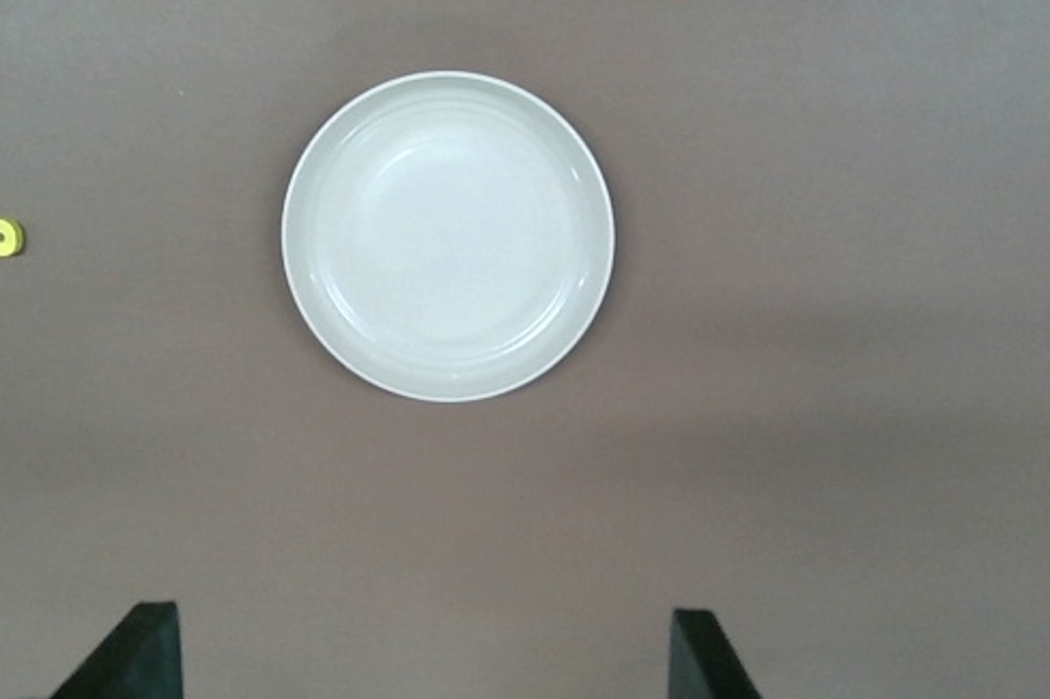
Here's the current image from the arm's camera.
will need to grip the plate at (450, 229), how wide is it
19.8 cm
